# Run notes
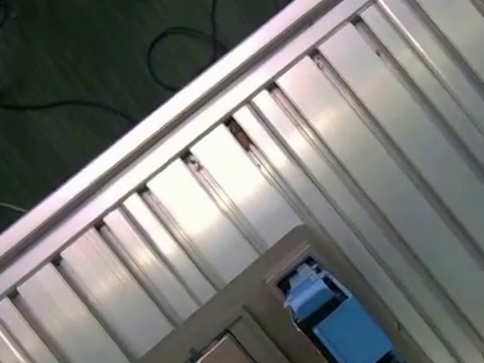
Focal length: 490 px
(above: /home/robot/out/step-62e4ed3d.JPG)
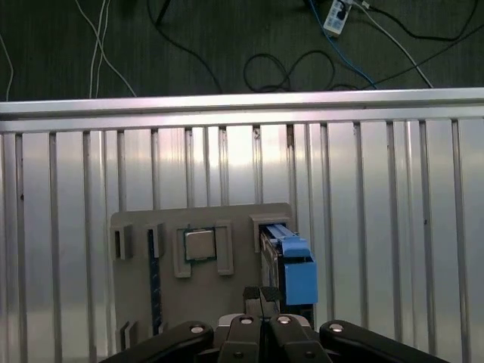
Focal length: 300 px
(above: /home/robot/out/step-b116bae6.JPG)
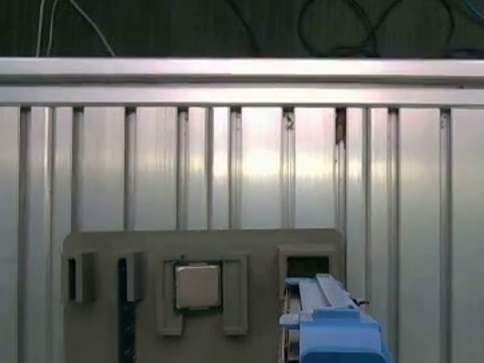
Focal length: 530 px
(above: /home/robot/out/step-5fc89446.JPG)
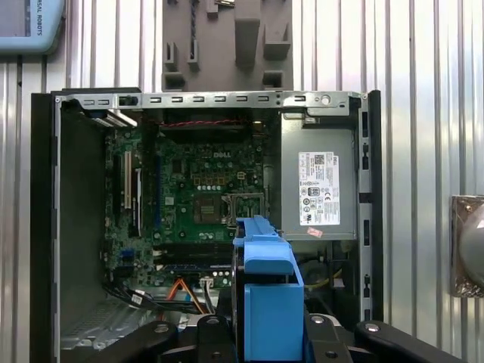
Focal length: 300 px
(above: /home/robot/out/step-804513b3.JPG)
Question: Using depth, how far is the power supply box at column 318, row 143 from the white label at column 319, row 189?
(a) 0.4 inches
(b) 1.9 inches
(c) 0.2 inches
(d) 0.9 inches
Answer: b

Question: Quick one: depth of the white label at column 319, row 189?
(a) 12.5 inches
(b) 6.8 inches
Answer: a

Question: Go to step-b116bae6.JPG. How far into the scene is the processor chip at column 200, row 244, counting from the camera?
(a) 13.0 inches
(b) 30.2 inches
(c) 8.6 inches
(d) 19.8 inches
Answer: a

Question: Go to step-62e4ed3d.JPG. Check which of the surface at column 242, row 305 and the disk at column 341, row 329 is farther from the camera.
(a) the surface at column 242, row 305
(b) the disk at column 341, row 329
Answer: a

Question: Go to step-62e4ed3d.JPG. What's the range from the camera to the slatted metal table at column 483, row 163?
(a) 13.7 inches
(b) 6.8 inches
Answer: a

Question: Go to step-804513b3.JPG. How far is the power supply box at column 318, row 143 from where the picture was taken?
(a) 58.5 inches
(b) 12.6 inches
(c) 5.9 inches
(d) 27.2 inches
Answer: b

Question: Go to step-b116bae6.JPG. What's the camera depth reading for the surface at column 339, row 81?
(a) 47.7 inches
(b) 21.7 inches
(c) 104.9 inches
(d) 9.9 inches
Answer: a

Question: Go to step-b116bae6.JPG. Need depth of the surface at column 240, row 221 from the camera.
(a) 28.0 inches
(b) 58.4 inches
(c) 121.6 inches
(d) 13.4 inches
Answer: d

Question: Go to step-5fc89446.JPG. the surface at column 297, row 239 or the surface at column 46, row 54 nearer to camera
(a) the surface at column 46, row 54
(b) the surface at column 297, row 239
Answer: b

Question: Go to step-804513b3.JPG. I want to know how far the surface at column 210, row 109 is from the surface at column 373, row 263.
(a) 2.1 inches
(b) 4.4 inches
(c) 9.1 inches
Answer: c

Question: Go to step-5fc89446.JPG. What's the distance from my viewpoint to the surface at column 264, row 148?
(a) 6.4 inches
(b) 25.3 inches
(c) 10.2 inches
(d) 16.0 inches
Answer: d

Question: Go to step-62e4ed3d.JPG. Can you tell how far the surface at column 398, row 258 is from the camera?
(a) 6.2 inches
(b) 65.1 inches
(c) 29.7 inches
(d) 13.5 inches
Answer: d

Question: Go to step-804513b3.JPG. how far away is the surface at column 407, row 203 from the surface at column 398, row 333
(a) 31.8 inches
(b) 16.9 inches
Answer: b

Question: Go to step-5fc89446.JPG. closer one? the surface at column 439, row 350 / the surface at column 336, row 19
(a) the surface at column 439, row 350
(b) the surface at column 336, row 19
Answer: a

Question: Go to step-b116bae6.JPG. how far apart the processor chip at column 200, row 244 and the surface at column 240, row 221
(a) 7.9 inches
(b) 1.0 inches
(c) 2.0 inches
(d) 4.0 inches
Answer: c

